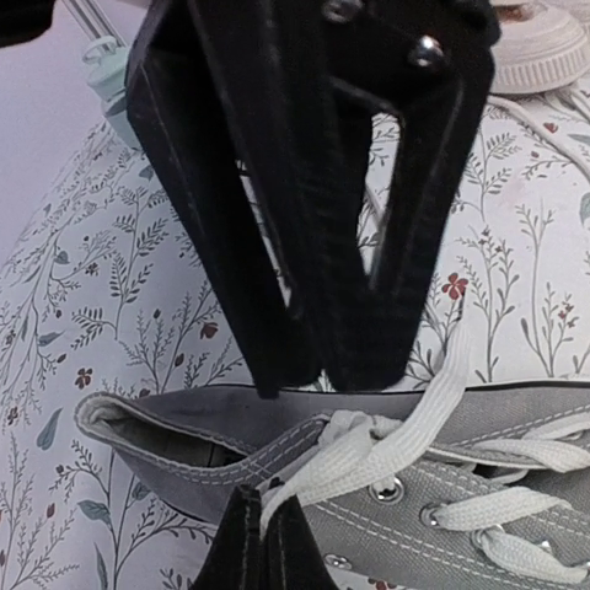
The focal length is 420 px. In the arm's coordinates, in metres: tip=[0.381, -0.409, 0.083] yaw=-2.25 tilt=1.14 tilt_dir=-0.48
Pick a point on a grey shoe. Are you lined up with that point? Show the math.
Grey shoe: pixel (197, 443)
Going straight down, the gripper lands at: (342, 524)
Offset right in the image: about -0.042 m
Offset up in the image: about 0.029 m
Image right, in the arm's axes = (cos(yaw), sin(yaw)) = (cos(-2.25), sin(-2.25)) = (-0.628, -0.778)
Image up, in the arm's axes = (-sin(yaw), cos(yaw)) = (0.778, -0.628)
Move = offset right * image right + offset up * image up = -0.042 * (-0.628, -0.778) + 0.029 * (0.778, -0.628) = (0.049, 0.014) m
Target = tip + move = (0.381, -0.409) + (0.049, 0.014) = (0.430, -0.395) m
Length of the move = sqrt(0.049^2 + 0.014^2) = 0.051 m
Lined up (within 0.02 m)? 0.051 >= 0.02, so no
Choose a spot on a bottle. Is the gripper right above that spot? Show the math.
Bottle: pixel (103, 54)
Going straight down, the gripper lands at: (342, 524)
Offset right in the image: about -0.157 m
Offset up in the image: about 0.386 m
Image right, in the arm's axes = (cos(yaw), sin(yaw)) = (cos(-2.25), sin(-2.25)) = (-0.628, -0.778)
Image up, in the arm's axes = (-sin(yaw), cos(yaw)) = (0.778, -0.628)
Move = offset right * image right + offset up * image up = -0.157 * (-0.628, -0.778) + 0.386 * (0.778, -0.628) = (0.399, -0.120) m
Target = tip + move = (0.381, -0.409) + (0.399, -0.120) = (0.780, -0.529) m
Length of the move = sqrt(0.399^2 + (-0.120)^2) = 0.417 m
Lined up (within 0.02 m)? 0.417 >= 0.02, so no
